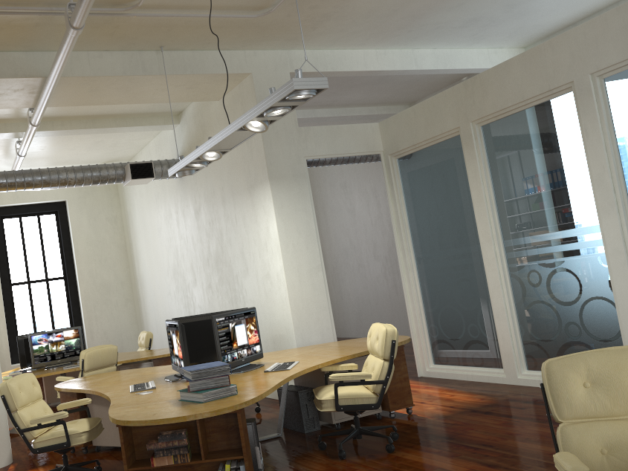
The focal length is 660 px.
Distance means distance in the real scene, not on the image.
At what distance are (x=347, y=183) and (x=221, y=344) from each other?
9.53m

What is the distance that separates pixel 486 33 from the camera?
970 cm

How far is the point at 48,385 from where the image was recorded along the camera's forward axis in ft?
34.1

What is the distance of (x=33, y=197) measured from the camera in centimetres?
1318

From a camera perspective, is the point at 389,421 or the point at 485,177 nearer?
the point at 389,421

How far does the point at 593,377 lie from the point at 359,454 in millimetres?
2983

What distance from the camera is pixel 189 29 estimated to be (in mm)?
7280

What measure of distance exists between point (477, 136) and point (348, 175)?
7.17m

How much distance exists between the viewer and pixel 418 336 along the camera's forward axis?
898 cm

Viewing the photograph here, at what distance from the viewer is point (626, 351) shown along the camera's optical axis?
9.74ft

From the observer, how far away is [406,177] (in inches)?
353

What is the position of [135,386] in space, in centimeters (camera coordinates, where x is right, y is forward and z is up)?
(-161, 579, -138)

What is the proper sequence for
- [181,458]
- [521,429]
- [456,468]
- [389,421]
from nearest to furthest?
1. [181,458]
2. [456,468]
3. [521,429]
4. [389,421]

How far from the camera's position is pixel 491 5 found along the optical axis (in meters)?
8.63

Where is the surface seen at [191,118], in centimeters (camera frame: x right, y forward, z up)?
(-190, 1012, 183)

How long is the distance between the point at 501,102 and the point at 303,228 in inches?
103

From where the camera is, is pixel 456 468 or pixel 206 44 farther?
pixel 206 44

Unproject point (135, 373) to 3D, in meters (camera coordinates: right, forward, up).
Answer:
(-1.95, 7.05, -1.53)

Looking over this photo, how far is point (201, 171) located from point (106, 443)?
468cm

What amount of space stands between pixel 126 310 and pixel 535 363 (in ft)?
29.5

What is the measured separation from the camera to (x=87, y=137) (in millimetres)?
10817

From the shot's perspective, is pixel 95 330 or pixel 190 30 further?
pixel 95 330

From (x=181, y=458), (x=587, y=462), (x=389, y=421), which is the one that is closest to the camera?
(x=587, y=462)
